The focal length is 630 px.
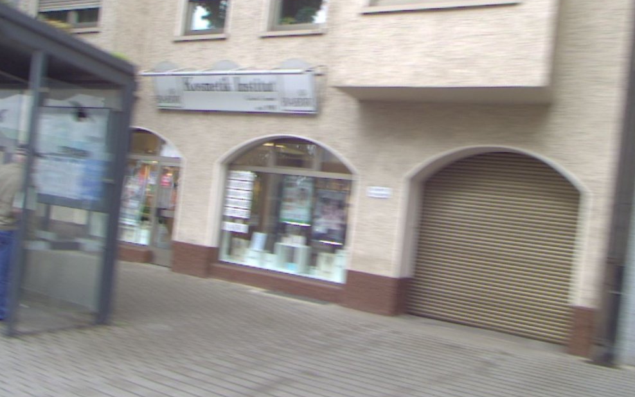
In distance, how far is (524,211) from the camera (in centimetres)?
894

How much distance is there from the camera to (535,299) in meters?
8.74

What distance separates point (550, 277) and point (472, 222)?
1.32 m

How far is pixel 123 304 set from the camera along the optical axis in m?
7.99

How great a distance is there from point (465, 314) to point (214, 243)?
15.0ft

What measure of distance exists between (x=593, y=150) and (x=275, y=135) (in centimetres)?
492

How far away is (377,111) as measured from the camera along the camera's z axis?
960cm

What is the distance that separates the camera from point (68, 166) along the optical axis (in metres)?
6.94

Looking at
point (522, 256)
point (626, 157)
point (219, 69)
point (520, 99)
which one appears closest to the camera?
point (626, 157)

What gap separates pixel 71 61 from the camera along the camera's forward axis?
608 centimetres

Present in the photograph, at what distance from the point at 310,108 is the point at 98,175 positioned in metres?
4.21

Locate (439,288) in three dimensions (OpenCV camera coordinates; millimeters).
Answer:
(1828, 1293, 9464)

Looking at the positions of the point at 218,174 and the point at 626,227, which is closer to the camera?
the point at 626,227

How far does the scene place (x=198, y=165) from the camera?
1142 centimetres

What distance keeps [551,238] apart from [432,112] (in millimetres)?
2366

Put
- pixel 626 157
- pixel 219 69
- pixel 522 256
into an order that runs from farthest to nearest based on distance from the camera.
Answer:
pixel 219 69
pixel 522 256
pixel 626 157

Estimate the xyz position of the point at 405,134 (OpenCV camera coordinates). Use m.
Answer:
(1.30, -0.90, 9.34)

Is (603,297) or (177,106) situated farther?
(177,106)

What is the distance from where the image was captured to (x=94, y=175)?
6740 millimetres

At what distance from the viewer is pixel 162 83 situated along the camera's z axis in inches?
460

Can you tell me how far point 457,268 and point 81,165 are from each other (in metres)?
5.42

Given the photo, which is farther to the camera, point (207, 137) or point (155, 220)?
point (155, 220)

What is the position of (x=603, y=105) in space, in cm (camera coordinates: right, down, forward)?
(358, -112, 797)
